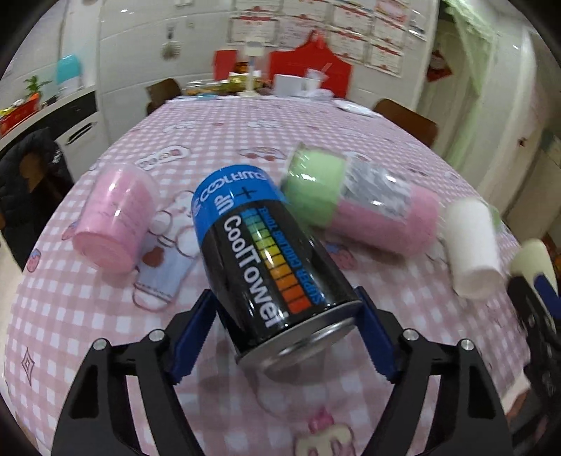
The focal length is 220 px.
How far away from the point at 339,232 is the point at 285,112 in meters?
0.46

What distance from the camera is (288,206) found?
0.12m

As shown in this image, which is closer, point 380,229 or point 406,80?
point 380,229

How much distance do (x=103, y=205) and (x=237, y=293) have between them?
4.51 inches

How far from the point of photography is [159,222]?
177 mm

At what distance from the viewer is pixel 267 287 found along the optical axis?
0.272ft

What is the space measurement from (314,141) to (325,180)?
0.816 feet

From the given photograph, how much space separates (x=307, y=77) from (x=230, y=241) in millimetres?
893

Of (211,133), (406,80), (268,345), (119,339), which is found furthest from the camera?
(406,80)

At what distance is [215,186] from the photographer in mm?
119

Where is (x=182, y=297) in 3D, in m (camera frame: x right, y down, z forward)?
(-0.067, 0.043, 0.132)

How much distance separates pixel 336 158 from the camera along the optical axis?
156 mm

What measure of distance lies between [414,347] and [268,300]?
60 millimetres

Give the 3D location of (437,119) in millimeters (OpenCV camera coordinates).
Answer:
(1567, -1152, 1534)

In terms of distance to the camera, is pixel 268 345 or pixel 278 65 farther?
pixel 278 65

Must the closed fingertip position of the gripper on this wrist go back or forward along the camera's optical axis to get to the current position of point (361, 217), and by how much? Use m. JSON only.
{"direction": "forward", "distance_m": 0.019}

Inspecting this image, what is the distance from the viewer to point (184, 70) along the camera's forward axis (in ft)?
2.76

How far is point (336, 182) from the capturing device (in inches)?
5.86

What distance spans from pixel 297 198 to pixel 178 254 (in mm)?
101

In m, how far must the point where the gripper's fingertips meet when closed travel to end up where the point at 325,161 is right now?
0.10

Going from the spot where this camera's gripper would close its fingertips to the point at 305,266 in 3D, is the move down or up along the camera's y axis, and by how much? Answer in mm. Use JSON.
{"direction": "up", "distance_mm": 21}

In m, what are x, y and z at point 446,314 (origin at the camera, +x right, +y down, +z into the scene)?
(0.146, 0.071, 0.140)

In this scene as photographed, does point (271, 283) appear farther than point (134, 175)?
No

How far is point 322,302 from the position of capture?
7.9 centimetres

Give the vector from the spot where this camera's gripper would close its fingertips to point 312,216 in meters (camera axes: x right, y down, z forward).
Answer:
(0.024, -0.048, 0.033)

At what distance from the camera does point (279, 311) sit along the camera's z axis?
3.04 inches

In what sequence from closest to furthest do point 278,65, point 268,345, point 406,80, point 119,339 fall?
point 268,345, point 119,339, point 278,65, point 406,80
